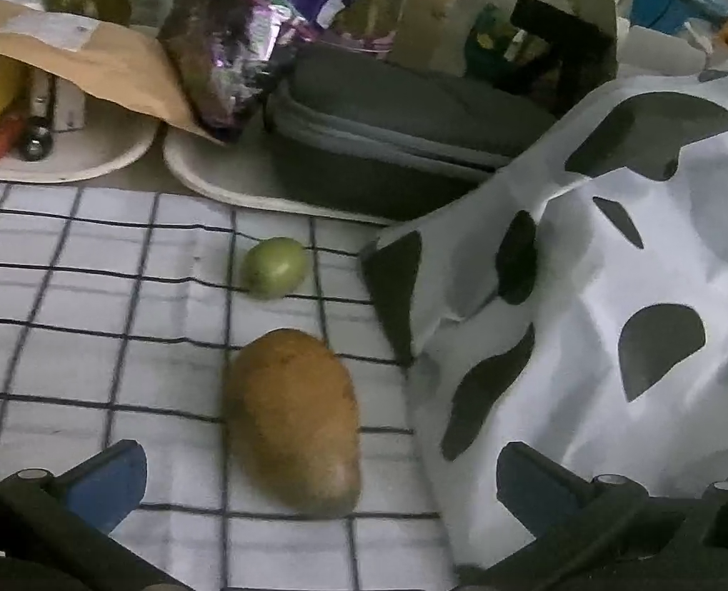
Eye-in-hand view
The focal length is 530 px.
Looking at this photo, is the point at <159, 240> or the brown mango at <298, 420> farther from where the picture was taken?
point at <159, 240>

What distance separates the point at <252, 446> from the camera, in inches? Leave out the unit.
7.1

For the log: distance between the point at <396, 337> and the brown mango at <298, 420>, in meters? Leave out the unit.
0.090

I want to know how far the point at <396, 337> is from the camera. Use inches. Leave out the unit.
10.2

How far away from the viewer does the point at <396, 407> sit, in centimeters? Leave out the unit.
23.3

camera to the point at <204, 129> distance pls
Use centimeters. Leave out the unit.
30.5

